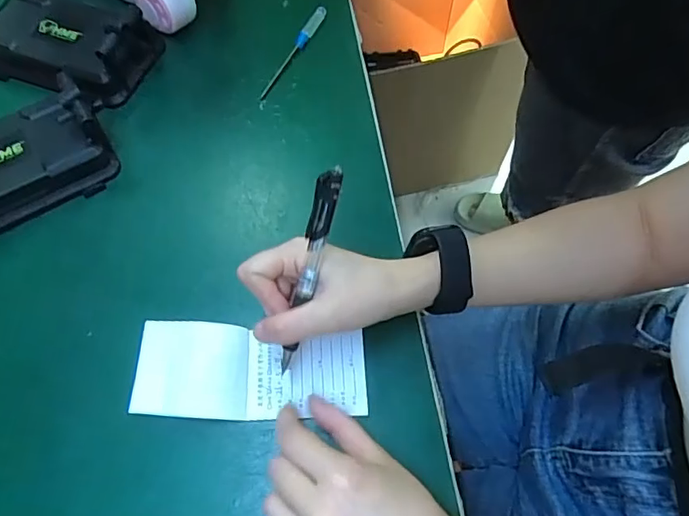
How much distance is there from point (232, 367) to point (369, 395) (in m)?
0.102

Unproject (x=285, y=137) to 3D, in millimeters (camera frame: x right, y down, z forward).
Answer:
(-55, -111, 467)

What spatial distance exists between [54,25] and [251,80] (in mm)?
203

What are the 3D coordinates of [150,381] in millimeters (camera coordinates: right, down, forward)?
(-141, 90, 362)

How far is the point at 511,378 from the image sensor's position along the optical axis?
519 mm

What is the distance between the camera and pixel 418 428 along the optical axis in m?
0.358

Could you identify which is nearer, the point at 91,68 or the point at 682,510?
the point at 682,510

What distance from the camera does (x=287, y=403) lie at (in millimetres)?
361

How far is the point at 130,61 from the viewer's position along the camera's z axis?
0.488m

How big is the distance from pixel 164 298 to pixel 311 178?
16.0cm

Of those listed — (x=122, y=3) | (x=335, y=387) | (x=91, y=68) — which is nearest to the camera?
(x=335, y=387)

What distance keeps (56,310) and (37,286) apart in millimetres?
31

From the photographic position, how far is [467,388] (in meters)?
0.533

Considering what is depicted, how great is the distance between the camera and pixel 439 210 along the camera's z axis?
4.081ft

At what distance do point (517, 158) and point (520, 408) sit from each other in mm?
291

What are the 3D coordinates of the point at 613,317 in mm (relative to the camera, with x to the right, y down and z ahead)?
(247, 55, 486)

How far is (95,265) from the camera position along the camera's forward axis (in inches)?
16.34

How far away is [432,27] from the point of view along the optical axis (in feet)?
4.309

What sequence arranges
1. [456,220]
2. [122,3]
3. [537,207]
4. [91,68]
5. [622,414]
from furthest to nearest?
[456,220] > [537,207] > [122,3] > [91,68] > [622,414]

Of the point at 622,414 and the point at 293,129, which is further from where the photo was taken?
the point at 293,129

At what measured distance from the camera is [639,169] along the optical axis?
21.01 inches

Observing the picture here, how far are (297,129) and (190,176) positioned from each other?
10.7cm
